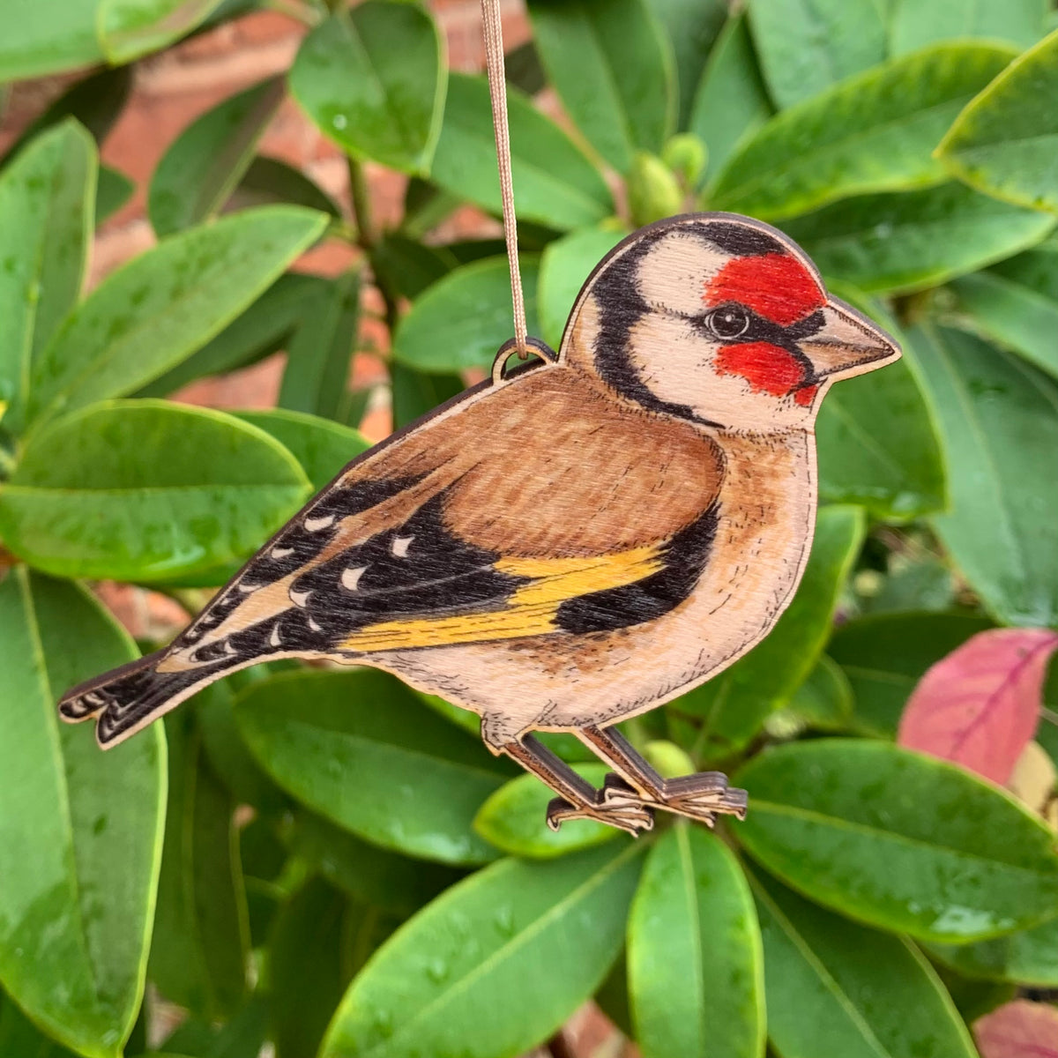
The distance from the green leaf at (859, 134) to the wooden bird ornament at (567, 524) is 0.089 m.
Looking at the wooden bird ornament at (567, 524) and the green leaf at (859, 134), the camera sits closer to the wooden bird ornament.
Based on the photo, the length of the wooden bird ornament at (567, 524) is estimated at 0.097 m.
